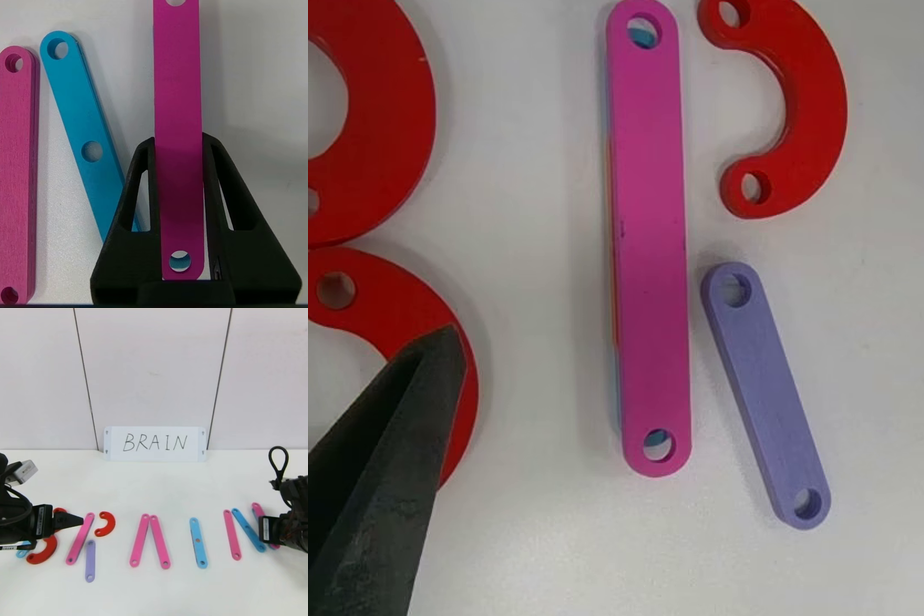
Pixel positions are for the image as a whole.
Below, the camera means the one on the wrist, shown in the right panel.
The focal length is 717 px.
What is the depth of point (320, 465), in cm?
8.5
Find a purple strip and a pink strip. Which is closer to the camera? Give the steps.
Purple strip: at (763, 396), depth ≈ 21.8 cm
Pink strip: at (648, 238), depth ≈ 19.7 cm
Comparison: 19.7 < 21.8
Closer: pink strip
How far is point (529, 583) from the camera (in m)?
0.202
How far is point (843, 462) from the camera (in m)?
0.238
